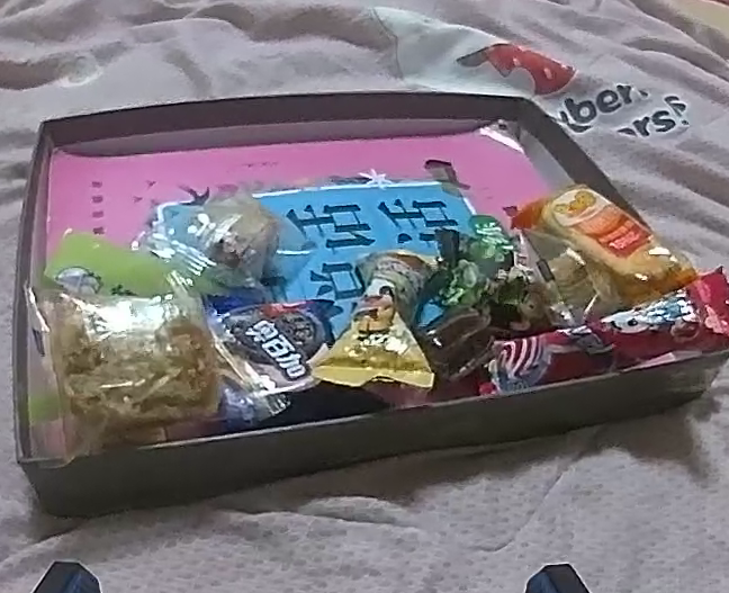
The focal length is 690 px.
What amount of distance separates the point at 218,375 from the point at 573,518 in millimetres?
145

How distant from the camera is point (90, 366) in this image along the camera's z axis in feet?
0.677

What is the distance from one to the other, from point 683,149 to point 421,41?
0.205m

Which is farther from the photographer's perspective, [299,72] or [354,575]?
[299,72]

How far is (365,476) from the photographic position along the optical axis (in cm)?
25.0

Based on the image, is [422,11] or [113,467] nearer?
[113,467]

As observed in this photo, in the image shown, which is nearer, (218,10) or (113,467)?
(113,467)

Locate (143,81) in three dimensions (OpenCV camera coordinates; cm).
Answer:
(-14.6, -14.9, 43.9)

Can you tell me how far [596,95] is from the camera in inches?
18.78

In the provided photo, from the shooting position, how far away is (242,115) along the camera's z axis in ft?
1.296

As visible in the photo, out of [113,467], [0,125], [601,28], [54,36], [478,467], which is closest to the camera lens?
[113,467]

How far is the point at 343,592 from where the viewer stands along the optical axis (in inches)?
8.51

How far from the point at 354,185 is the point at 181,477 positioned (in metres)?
0.211

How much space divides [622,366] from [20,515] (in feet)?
0.788

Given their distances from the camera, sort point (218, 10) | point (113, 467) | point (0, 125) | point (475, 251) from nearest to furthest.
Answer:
point (113, 467), point (475, 251), point (0, 125), point (218, 10)

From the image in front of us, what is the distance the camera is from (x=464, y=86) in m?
0.495

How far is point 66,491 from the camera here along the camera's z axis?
0.212 meters

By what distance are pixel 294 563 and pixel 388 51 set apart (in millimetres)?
391

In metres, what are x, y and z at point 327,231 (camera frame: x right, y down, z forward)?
(-0.018, -0.033, 0.351)

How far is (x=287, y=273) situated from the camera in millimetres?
324

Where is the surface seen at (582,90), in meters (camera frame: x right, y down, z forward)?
(0.160, -0.154, 0.479)

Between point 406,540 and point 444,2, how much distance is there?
471 millimetres

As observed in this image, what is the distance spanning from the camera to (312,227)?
353mm
